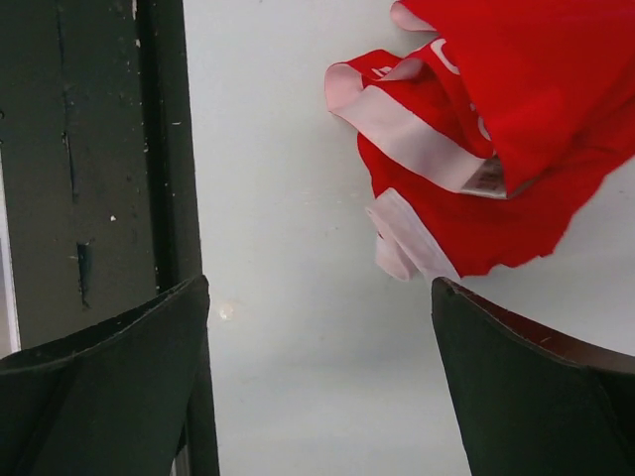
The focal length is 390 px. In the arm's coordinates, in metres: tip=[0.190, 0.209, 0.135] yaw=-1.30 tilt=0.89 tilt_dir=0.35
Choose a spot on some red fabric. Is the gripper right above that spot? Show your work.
Red fabric: pixel (546, 66)
Spot straight below the gripper: (339, 263)
Error right in the image ≈ 0.105 m
Error up in the image ≈ 0.099 m
Image right, in the arm's axes = (cos(yaw), sin(yaw)) = (cos(-1.30), sin(-1.30)) = (0.267, -0.964)
Image up, in the arm's axes = (-sin(yaw), cos(yaw)) = (0.964, 0.267)
Move = error right × image right + error up × image up = 0.105 × (0.267, -0.964) + 0.099 × (0.964, 0.267) = (0.123, -0.075) m
Target = tip + move = (0.190, 0.209) + (0.123, -0.075) = (0.313, 0.134) m
Length of the move = √(0.123² + (-0.075)²) = 0.144 m
Lined up (within 0.02 m)? 0.144 ≥ 0.02, so no
